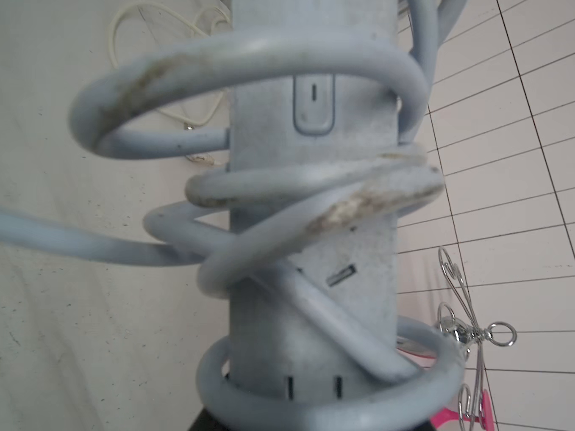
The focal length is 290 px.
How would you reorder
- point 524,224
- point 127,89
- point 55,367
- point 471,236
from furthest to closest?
point 471,236 > point 524,224 > point 55,367 > point 127,89

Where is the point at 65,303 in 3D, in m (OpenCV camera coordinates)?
(-0.212, 0.080, 0.291)

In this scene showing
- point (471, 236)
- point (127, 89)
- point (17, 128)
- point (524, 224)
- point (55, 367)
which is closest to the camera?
point (127, 89)

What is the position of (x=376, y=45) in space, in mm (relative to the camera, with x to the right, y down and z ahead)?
(20, -35, 62)

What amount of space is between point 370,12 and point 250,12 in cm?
3.1

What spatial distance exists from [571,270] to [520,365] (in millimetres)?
165

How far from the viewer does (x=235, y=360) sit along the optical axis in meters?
0.08

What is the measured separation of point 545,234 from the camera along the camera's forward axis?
1.437 ft

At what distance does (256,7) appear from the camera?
7.6cm

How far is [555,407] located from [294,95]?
606 mm

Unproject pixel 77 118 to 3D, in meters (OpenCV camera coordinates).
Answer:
(-0.041, -0.018, 0.061)

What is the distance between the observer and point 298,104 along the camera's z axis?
0.07 m

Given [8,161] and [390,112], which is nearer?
[390,112]

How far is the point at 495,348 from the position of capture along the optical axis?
1.501ft

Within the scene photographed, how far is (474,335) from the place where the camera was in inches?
14.74

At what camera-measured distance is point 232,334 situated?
0.257 ft

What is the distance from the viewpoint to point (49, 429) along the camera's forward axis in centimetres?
26.1

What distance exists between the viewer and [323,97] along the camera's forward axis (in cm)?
7.4

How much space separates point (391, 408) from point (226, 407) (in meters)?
0.04

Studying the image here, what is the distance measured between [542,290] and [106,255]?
23.30 inches

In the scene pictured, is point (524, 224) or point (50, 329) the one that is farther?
point (524, 224)

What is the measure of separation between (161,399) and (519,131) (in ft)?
2.20

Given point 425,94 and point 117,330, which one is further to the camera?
point 117,330
